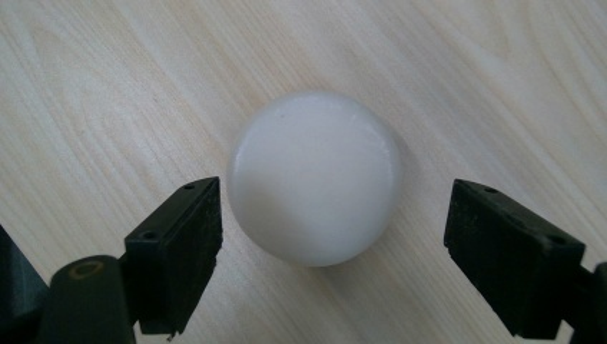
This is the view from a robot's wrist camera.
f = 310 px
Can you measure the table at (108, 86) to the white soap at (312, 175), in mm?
109
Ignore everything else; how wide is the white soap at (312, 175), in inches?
2.4
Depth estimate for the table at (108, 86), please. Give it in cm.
14.4
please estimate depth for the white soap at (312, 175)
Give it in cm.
10.8
